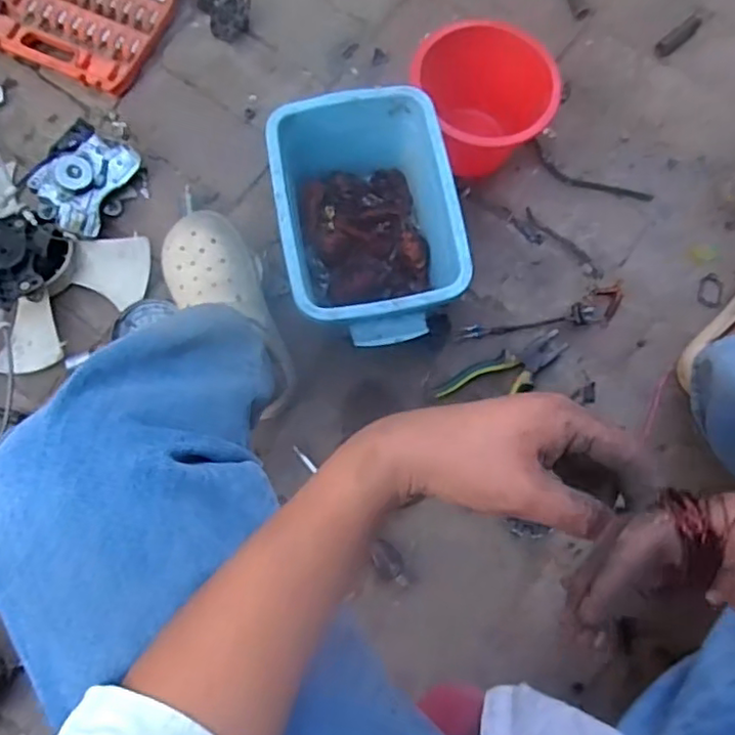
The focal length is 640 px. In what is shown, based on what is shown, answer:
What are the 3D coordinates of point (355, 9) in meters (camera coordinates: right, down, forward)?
(-0.018, -0.539, 0.962)

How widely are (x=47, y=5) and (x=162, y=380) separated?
29.38 inches

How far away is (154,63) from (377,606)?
0.798 m

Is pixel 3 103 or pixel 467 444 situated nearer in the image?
pixel 467 444

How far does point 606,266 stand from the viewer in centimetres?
86.2

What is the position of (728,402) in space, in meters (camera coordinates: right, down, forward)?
(0.379, 0.037, 0.670)

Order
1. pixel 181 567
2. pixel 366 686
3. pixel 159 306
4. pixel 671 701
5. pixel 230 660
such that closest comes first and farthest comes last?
1. pixel 230 660
2. pixel 181 567
3. pixel 366 686
4. pixel 671 701
5. pixel 159 306

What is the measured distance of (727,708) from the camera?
419 mm

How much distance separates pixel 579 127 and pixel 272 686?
83.8cm

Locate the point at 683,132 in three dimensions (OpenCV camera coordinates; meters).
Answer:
(0.449, -0.334, 0.908)

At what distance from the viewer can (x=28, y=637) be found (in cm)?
32.5

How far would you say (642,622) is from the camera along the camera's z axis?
76.2 centimetres

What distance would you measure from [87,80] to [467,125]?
1.733ft

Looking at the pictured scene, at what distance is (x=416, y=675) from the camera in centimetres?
77.0

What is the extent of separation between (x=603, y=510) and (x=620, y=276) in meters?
0.623

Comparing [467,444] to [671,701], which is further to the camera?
[671,701]

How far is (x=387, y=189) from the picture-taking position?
0.865m

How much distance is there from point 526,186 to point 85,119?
617 mm

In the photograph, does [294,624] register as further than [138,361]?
No

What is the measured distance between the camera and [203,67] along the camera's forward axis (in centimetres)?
91.5

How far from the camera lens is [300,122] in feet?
2.432

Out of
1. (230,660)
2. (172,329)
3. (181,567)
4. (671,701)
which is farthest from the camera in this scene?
(172,329)

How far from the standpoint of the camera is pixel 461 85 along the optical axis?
815mm
